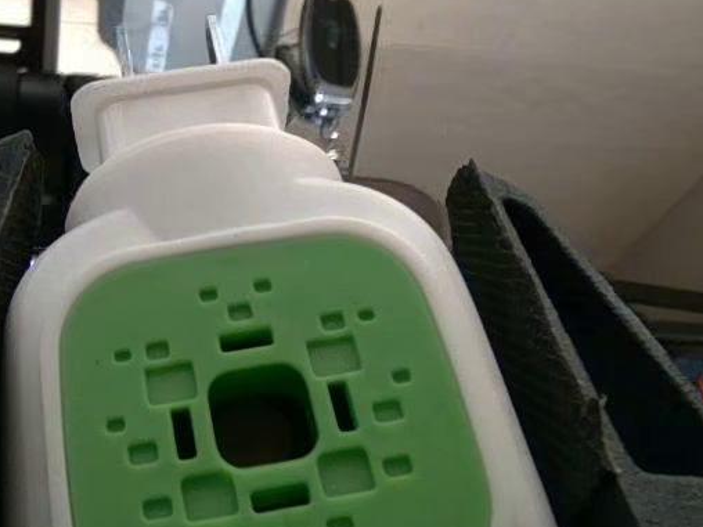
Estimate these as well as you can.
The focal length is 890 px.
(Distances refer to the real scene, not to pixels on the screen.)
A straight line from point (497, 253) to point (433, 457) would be 34 millimetres long.
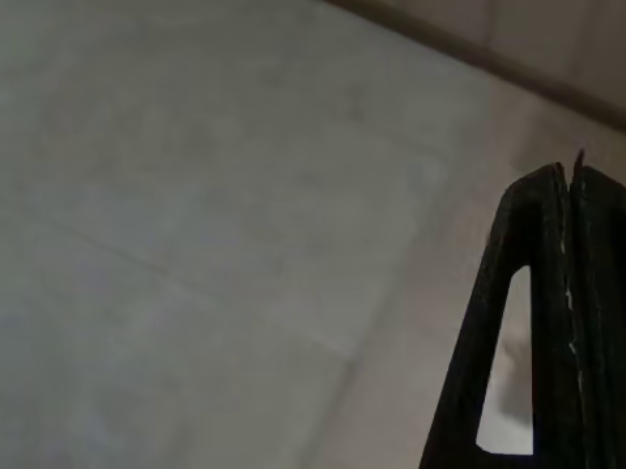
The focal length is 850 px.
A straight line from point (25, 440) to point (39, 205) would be 293 millimetres long.
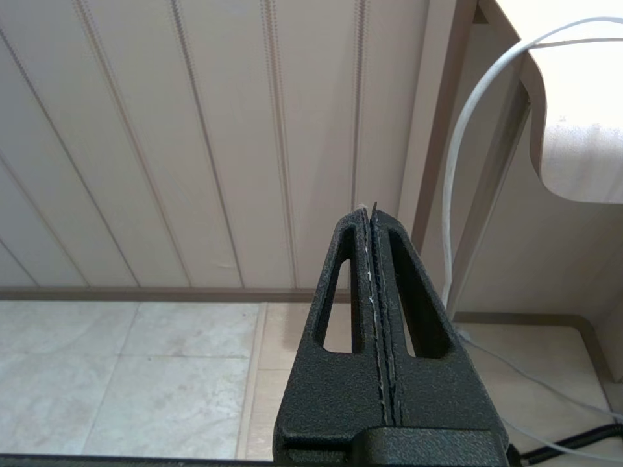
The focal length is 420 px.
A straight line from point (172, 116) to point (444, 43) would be 427 millimetres long.
